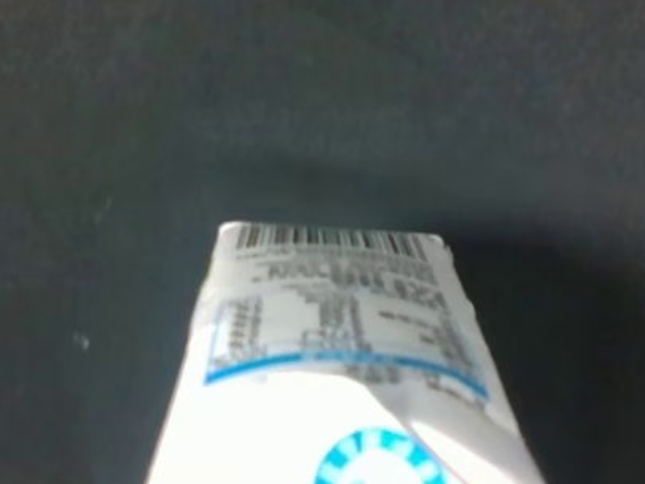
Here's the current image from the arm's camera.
### depth of the spot at [610, 257]
I need it in centimetres. Tell me briefly.
Estimated at 23.9 cm.

### Estimate the distance that separates the spot at [644, 475] and the spot at [610, 257]. I need it in centimetres. Tell me briefly.
Looks like 6.0 cm.

### How much distance separates the camera from the spot at [351, 70], in centimetres? Tell me briefly.
Estimated at 22.9 cm.

### What depth would a depth sensor at the camera report for the spot at [636, 331], in centimetres? Tell me briefly.
24.4 cm, roughly.

### Say the depth of the spot at [50, 139]. I need it in centimetres. Tell me briefly.
Maybe 23.3 cm.

### The spot at [50, 139] to the spot at [636, 331], how far, in centimetres? Answer in a sentence.
It's about 15.2 cm.

### What's the distance to the spot at [152, 382] from the camera position, in centimetres? Tell me briefly.
24.7 cm.

